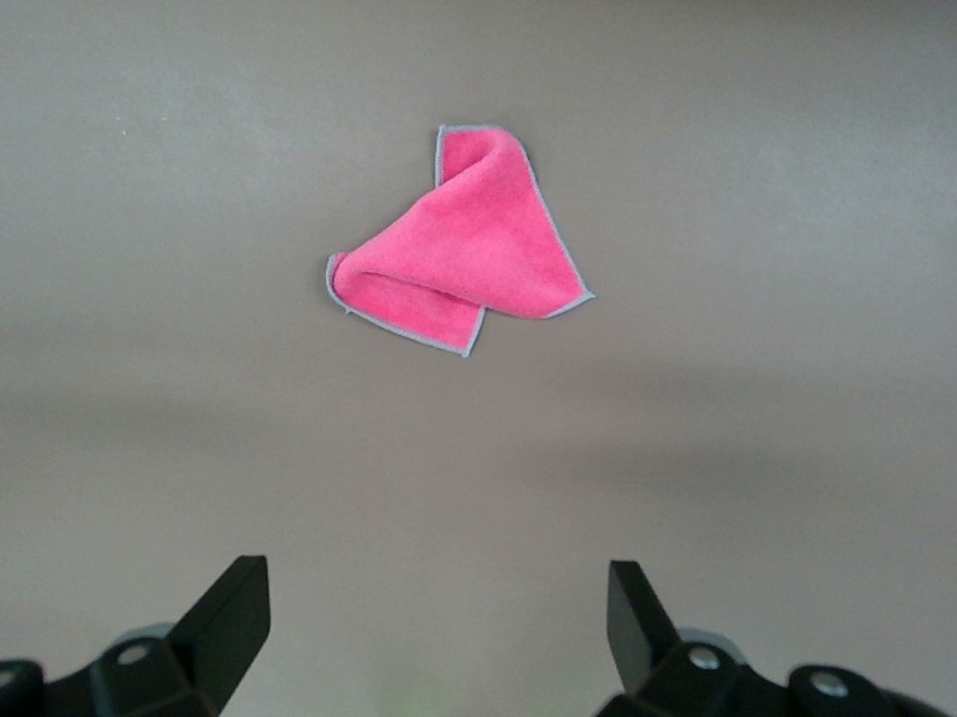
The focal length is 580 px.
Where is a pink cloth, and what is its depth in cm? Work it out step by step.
Position in the image: (476, 247)
Edge pixels: (334, 299), (542, 200)
Size in the image = sqrt((542 - 334)^2 + (299 - 200)^2) = 230 px
Actual size: about 21.3 cm
Depth = focal length * actual size / size in the image = 580 * 21.3 / 230 = 53.7 cm
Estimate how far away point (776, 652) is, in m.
0.641
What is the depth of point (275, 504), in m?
0.596
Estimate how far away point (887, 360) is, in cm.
56.6
